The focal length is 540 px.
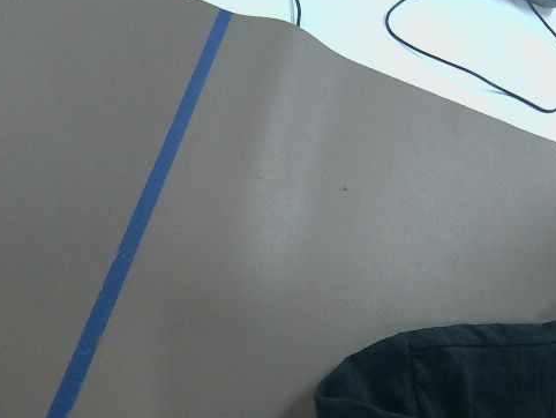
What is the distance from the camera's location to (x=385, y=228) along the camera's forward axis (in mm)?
369

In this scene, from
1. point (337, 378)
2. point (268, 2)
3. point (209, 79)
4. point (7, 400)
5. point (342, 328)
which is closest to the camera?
point (7, 400)

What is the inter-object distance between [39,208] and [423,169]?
0.861ft

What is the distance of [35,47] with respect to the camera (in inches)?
14.25

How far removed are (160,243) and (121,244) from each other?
2.2cm

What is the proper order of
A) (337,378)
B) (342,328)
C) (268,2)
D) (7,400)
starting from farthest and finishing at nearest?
(268,2)
(342,328)
(337,378)
(7,400)

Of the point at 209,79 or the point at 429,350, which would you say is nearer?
the point at 429,350

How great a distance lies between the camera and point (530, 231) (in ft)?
1.315

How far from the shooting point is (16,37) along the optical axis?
1.187 ft

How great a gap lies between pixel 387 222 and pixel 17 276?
0.759ft

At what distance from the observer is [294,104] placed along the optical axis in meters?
0.395

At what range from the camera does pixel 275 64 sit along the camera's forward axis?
40.7cm

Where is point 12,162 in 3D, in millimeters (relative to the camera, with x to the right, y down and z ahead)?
(-156, -27, 324)

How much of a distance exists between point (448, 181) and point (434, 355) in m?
0.136

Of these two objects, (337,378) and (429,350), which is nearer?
(337,378)

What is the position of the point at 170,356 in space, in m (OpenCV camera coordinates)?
(-0.059, 0.081, 0.297)

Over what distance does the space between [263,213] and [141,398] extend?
13.4 cm

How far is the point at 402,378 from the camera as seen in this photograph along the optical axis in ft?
1.049

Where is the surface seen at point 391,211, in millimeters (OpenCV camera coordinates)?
(80, 2, 377)

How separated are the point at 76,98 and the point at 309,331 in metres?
0.209

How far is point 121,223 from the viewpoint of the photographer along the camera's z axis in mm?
324

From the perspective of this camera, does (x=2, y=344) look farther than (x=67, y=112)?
No

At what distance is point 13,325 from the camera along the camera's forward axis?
0.285m
